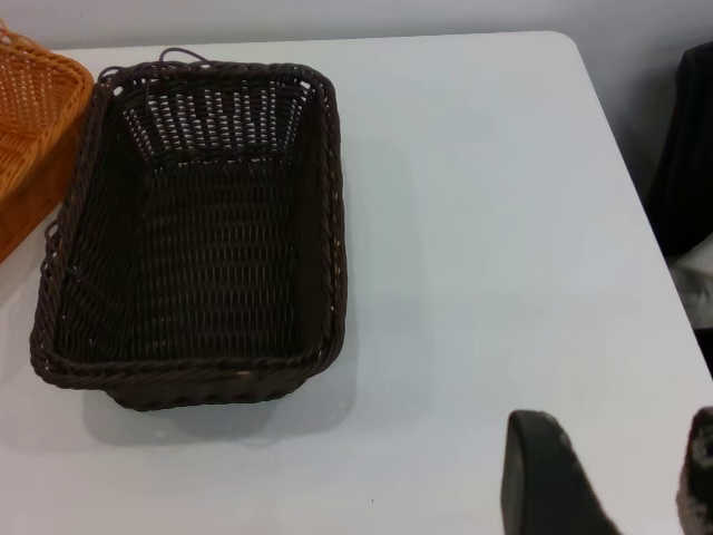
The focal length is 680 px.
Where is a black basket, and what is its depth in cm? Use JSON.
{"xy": [195, 234], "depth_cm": 57.6}
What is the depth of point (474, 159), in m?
0.626
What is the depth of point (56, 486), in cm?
46.6
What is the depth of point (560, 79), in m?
0.684
